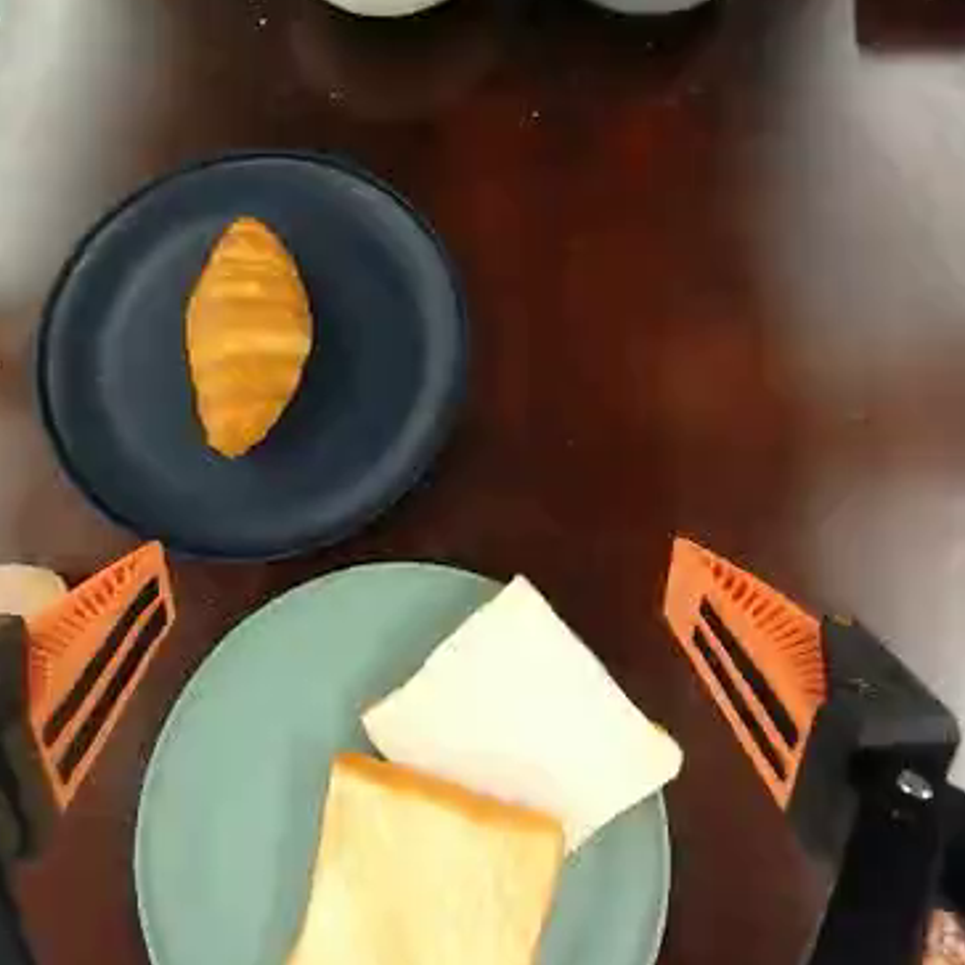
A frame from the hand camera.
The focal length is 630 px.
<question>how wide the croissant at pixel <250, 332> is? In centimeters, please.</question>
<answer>~6.7 cm</answer>
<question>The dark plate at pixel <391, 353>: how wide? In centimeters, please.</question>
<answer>~25.4 cm</answer>
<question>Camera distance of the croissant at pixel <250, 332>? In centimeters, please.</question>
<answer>~34.2 cm</answer>
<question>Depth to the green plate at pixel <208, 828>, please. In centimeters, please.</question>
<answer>~31.8 cm</answer>
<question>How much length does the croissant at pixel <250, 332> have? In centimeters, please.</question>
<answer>~13.6 cm</answer>
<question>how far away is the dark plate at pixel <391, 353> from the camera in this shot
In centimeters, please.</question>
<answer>~38.1 cm</answer>
